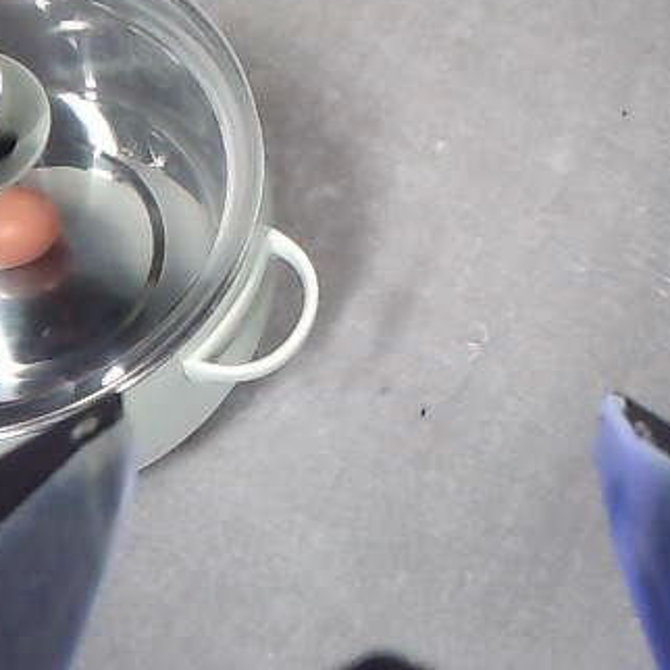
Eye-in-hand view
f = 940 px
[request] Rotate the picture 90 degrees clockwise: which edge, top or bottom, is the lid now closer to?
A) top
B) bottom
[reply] A
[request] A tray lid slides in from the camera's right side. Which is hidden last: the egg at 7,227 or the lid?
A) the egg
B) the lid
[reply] A
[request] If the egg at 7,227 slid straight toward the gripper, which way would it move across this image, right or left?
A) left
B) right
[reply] B
